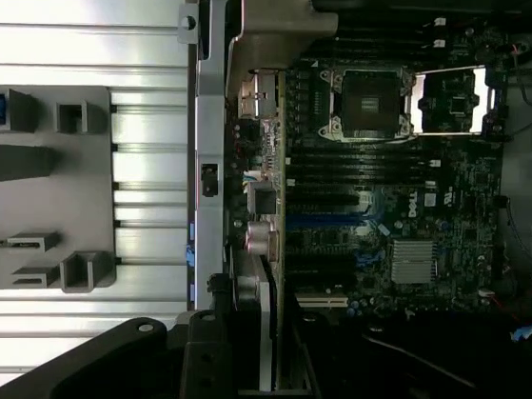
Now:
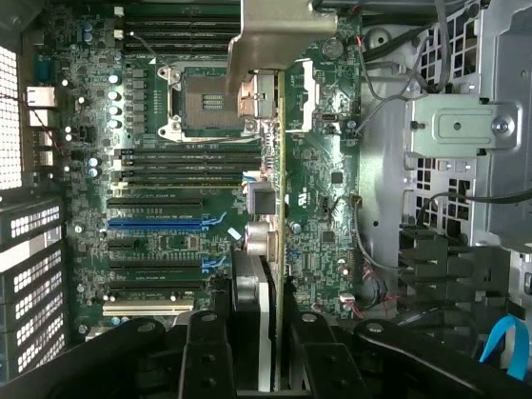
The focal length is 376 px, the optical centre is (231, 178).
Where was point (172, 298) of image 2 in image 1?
[327, 291]
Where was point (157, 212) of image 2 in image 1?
[313, 208]
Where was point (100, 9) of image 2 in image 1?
hidden
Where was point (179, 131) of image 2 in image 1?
[338, 132]
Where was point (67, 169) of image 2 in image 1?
[234, 165]
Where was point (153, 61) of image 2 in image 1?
[315, 64]
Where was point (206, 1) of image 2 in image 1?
[367, 8]
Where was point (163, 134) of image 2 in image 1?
[323, 134]
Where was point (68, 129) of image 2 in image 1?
[237, 127]
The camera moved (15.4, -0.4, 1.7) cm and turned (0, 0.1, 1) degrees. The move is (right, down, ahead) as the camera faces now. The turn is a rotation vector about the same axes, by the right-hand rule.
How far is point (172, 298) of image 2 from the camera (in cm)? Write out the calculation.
In image 1: (327, 291)
Lens distortion: small
Corrected for the turn = (327, 291) rotated by (0, -0.1, -1) degrees = (328, 289)
Disparity in x = 328 - 172 = 156 px
Pixels from centre = 328 - 231 = 97 px
Depth = (focal length × move right - pixels from centre × move ahead) / disparity = (376 × 15.4 - 97 × 1.7) / 156 = (5790.4 - 164.9) / 156 = 5625.5 / 156 = 36.1 cm
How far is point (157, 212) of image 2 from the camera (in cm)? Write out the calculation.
In image 1: (313, 208)
Lens distortion: small
Corrected for the turn = (313, 208) rotated by (0, -0.1, -1) degrees = (313, 207)
Disparity in x = 313 - 157 = 156 px
Pixels from centre = 313 - 231 = 82 px
Depth = (focal length × move right - pixels from centre × move ahead) / disparity = (376 × 15.4 - 82 × 1.7) / 156 = (5790.4 - 139.4) / 156 = 5651 / 156 = 36.2 cm
